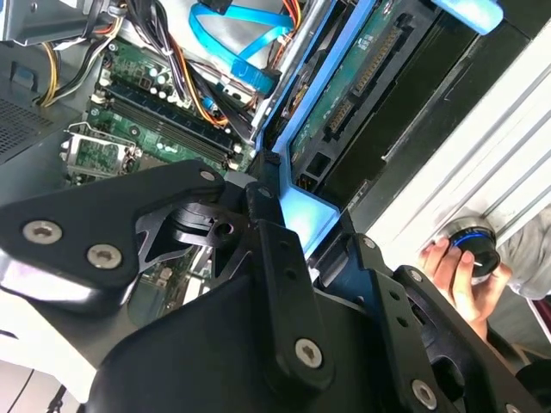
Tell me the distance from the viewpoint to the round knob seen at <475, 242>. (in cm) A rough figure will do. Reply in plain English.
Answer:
It's 42 cm away.
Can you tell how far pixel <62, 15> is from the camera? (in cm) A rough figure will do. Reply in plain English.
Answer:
Pixel <62, 15> sits about 23 cm away.
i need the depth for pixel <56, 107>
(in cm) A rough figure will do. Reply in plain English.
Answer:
Pixel <56, 107> sits about 35 cm away.
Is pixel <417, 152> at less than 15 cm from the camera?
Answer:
no
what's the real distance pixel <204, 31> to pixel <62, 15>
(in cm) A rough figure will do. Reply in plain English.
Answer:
approx 13 cm
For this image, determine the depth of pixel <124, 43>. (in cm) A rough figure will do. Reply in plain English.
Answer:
33 cm from the camera.
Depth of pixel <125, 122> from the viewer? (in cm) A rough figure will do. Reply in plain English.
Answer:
That's 36 cm.
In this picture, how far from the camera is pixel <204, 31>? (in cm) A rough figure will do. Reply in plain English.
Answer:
It's about 18 cm away.
